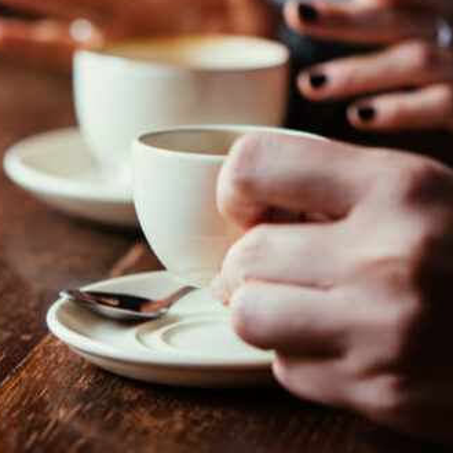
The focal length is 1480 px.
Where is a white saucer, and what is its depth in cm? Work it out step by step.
Location: (164, 338)
Edge pixels: (46, 313), (271, 360)
Size in the image = √((271 - 46)² + (360 - 313)²) = 230 px
True size ≈ 9.5 cm
Depth = focal length × true size / size in the image = 1480 × 9.5 / 230 = 61.1 cm
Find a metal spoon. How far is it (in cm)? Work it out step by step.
Location: (124, 303)
Edge pixels: (61, 296), (194, 289)
Size in the image = √((194 - 61)² + (296 - 289)²) = 133 px
True size ≈ 5.7 cm
Depth = focal length × true size / size in the image = 1480 × 5.7 / 133 = 63.4 cm
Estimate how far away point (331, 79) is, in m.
0.853
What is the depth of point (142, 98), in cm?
78.1
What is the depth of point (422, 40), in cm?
91.4
